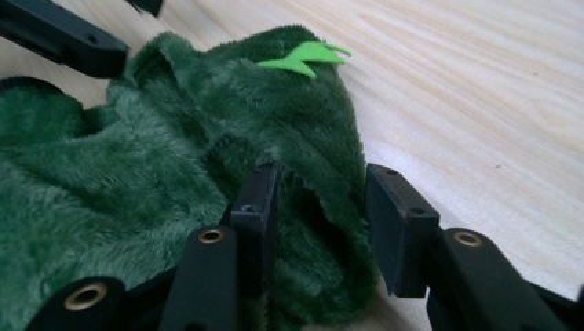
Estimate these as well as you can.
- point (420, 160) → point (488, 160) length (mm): 26
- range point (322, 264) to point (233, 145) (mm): 44
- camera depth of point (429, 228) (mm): 67
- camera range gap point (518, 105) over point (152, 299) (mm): 66
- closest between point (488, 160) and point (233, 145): point (233, 145)
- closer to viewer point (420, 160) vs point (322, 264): point (322, 264)
